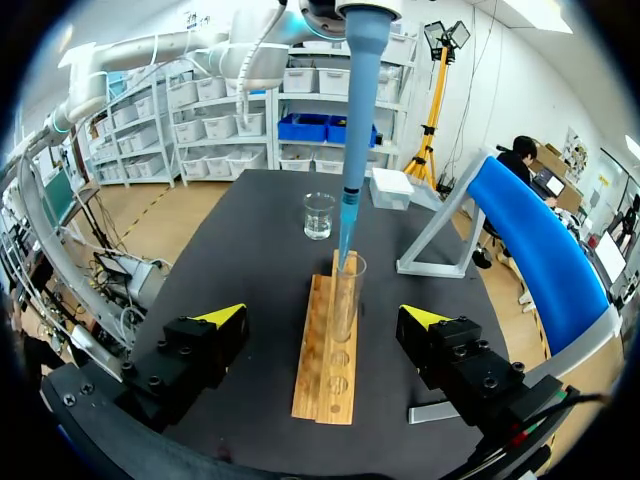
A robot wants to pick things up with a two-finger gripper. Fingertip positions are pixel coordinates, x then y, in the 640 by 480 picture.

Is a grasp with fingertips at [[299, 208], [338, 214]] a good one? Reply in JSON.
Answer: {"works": true}

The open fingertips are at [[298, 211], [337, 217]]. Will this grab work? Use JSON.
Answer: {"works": true}

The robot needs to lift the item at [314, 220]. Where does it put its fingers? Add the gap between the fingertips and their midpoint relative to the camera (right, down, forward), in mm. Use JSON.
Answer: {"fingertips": [[299, 213], [338, 215]], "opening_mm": 82, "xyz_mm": [-12, -41, 442]}

